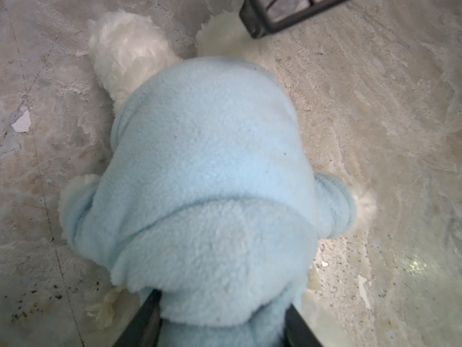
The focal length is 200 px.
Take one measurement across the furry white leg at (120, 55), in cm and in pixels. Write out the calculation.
Real span: about 5.7 cm
Opposite edges: (95, 72), (161, 30)
Apparent span = sqrt((161 - 95)^2 + (72 - 30)^2) = 78 px
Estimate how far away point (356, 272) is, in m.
0.16
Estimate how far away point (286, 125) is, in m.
0.10
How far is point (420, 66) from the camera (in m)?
0.24
